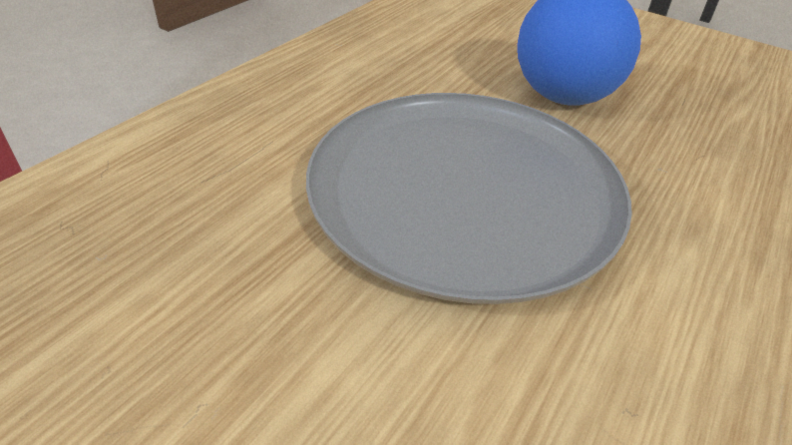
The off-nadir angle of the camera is 47°.
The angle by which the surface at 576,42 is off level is 64°.
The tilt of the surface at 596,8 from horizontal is 34°.
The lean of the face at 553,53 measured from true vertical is 13°.
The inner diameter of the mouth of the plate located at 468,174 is 0.14 metres.
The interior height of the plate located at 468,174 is 0.01 metres.
